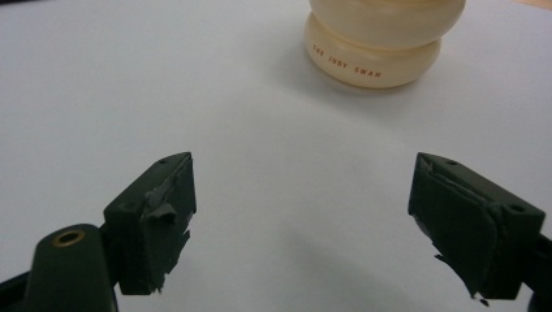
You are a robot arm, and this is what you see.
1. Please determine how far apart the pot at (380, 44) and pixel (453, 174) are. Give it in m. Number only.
0.127
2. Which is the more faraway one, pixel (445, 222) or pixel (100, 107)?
pixel (100, 107)
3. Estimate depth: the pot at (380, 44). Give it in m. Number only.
0.180
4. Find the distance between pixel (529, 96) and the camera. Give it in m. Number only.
0.213
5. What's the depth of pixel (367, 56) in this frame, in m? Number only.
0.188
